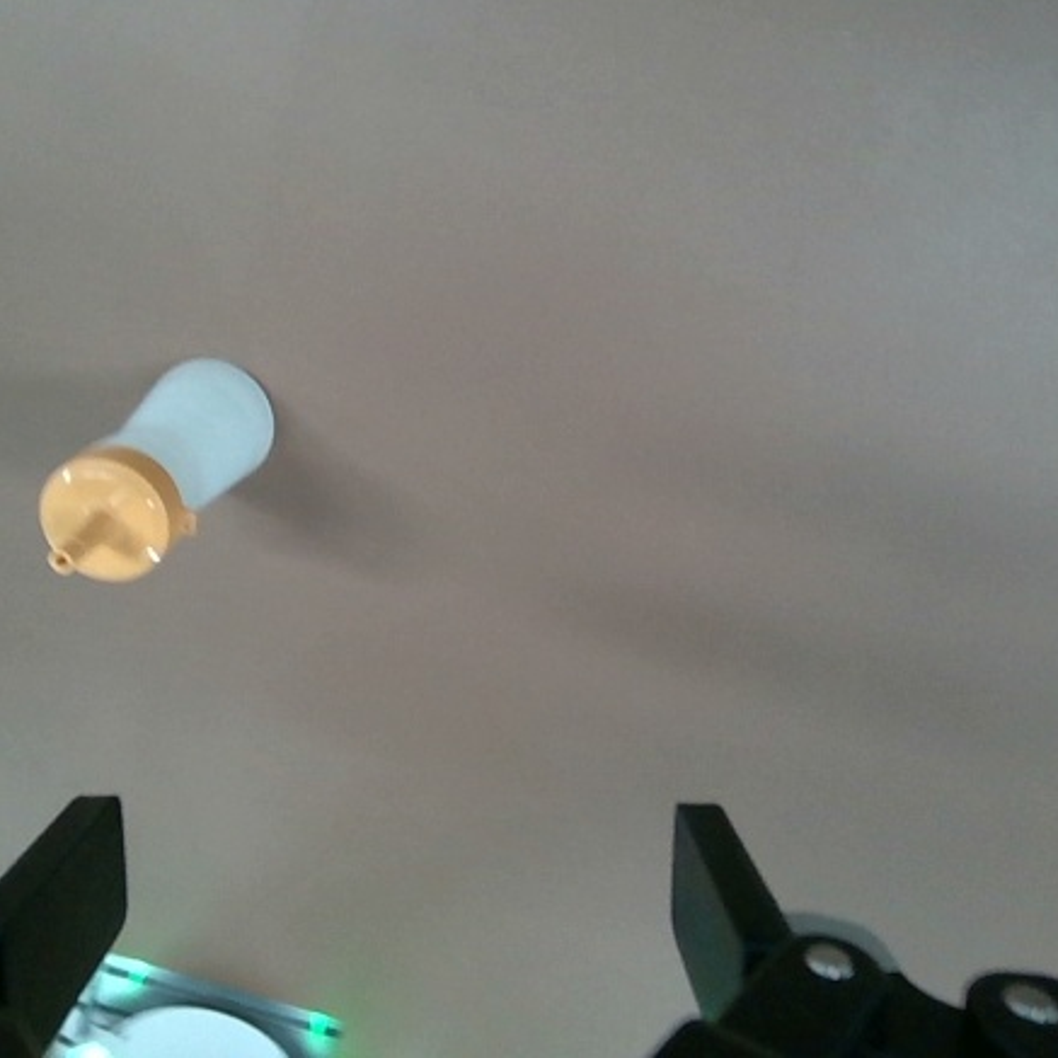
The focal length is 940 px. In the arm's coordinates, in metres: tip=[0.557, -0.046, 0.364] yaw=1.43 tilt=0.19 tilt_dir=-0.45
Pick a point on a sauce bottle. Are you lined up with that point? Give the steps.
Sauce bottle: pixel (175, 458)
Going straight down, the gripper lands at: (480, 395)
Offset right in the picture: about -0.127 m
Offset up in the picture: about -0.002 m
Picture right, in the arm's axes = (cos(yaw), sin(yaw)) = (cos(1.43), sin(1.43)) = (0.140, 0.990)
Picture up, in the arm's axes = (-sin(yaw), cos(yaw)) = (-0.990, 0.140)
Move = offset right * picture right + offset up * picture up = -0.127 * (0.140, 0.990) + (-0.002) * (-0.990, 0.140) = (-0.016, -0.126) m
Target = tip + move = (0.557, -0.046) + (-0.016, -0.126) = (0.541, -0.172) m
Distance to move = sqrt((-0.016)^2 + (-0.126)^2) = 0.127 m
Lined up (within 0.02 m)? 0.127 >= 0.02, so no
